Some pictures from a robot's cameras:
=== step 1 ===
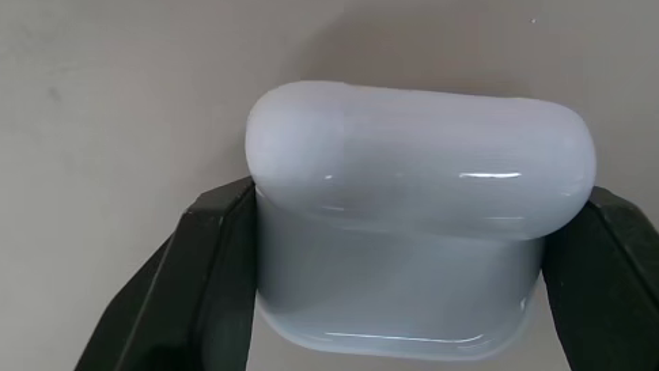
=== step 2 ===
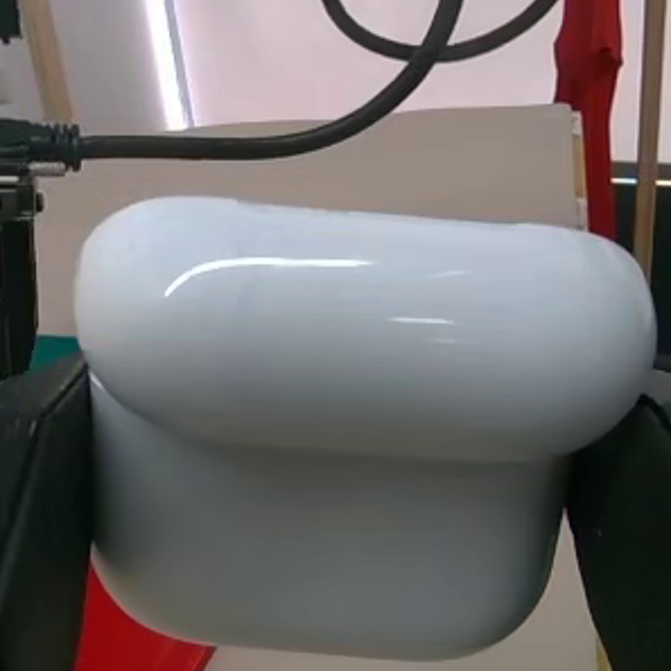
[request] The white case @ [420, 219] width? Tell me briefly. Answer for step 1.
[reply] Maybe 4.6cm.
